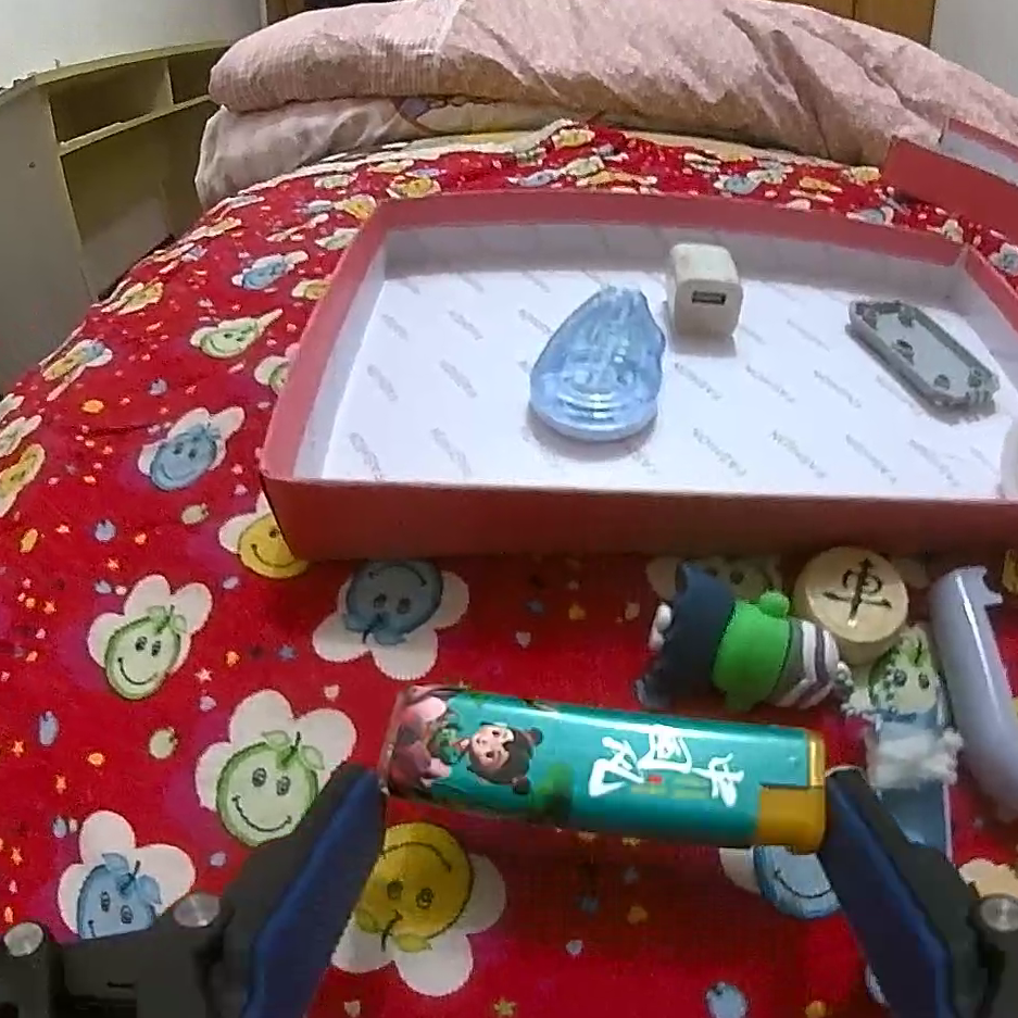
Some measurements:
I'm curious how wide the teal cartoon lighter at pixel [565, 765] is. Approx. 21 millimetres.
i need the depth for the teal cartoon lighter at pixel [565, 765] Approx. 111 millimetres.
